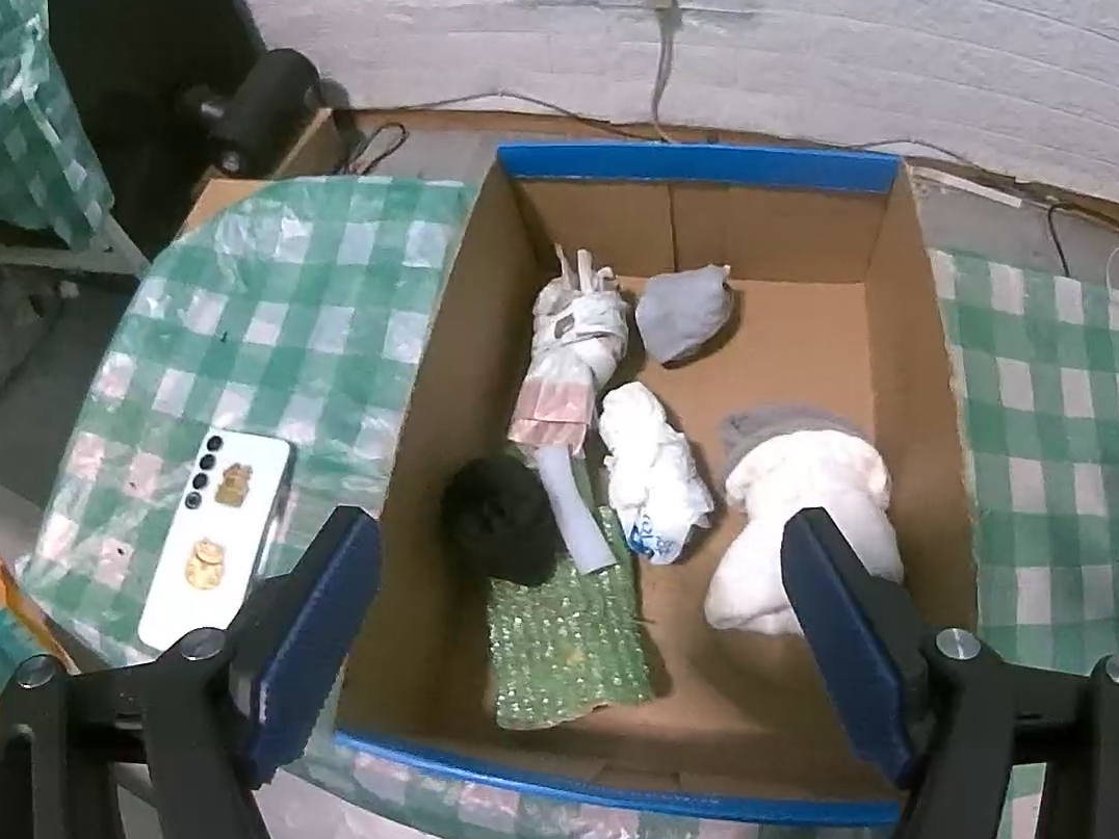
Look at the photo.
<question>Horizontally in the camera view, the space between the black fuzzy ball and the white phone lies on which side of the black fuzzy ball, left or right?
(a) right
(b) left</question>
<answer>b</answer>
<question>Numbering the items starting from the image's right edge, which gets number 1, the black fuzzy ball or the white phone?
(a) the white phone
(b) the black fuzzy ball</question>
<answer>b</answer>
